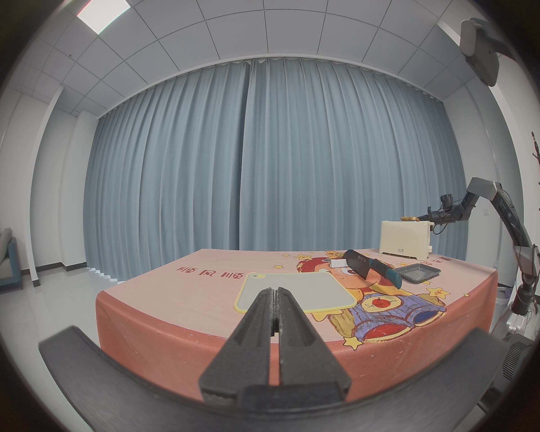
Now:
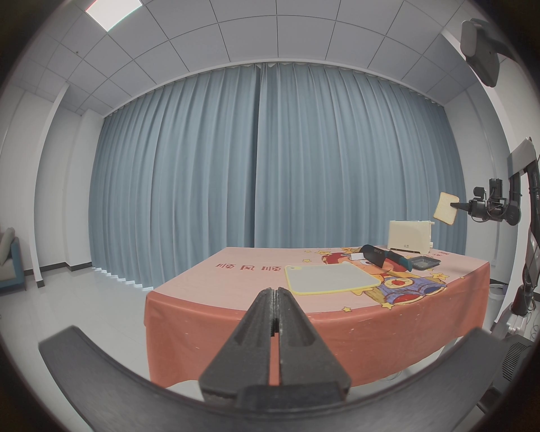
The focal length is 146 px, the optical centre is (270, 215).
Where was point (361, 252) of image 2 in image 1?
[344, 258]
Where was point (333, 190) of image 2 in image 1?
[324, 189]
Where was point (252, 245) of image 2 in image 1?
[237, 246]
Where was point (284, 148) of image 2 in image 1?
[271, 144]
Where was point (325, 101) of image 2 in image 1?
[316, 96]
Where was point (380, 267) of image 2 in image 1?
[364, 278]
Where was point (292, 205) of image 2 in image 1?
[279, 205]
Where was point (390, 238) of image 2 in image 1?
[382, 241]
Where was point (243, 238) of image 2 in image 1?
[228, 238]
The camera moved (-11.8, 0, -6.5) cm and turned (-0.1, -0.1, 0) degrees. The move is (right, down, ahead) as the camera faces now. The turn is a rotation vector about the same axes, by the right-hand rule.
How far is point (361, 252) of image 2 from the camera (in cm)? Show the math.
Match in image 1: (344, 258)
Lens distortion: too large to triangulate
Depth by eye ≈ 55.5 cm
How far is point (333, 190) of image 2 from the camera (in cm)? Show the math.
Match in image 1: (324, 189)
Lens distortion: small
With the camera's turn undone = (324, 189) rotated by (0.1, 0.1, 0) degrees = (324, 189)
Disparity in x = 324 − 333 = -9 px, too small to triangulate
Depth by eye ≈ 126.5 cm
